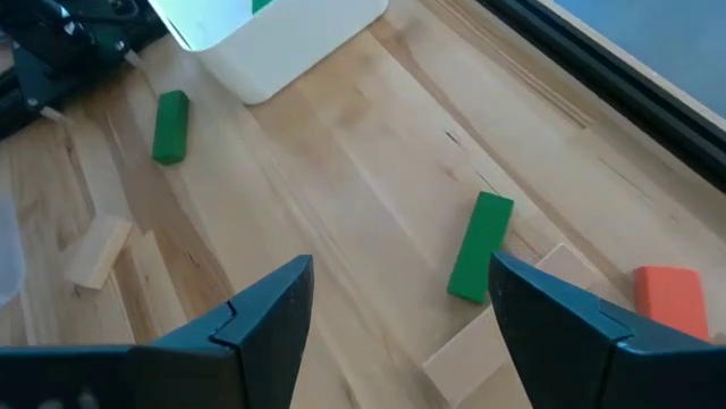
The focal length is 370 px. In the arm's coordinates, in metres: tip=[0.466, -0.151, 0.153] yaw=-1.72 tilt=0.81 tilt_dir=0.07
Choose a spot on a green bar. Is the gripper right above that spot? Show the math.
Green bar: at (479, 245)
Going straight down, the gripper lands at: (438, 326)
Error right in the picture ≈ 0.032 m
Error up in the picture ≈ 0.049 m
Picture right, in the arm's axes = (cos(yaw), sin(yaw)) = (cos(-1.72), sin(-1.72)) = (-0.149, -0.989)
Picture up, in the arm's axes = (-sin(yaw), cos(yaw)) = (0.989, -0.149)
Move = error right × picture right + error up × picture up = 0.032 × (-0.149, -0.989) + 0.049 × (0.989, -0.149) = (0.044, -0.039) m
Target = tip + move = (0.466, -0.151) + (0.044, -0.039) = (0.510, -0.190) m
Distance to move = √(0.044² + (-0.039)²) = 0.059 m
Lined up (within 0.02 m)? 0.059 ≥ 0.02, so no
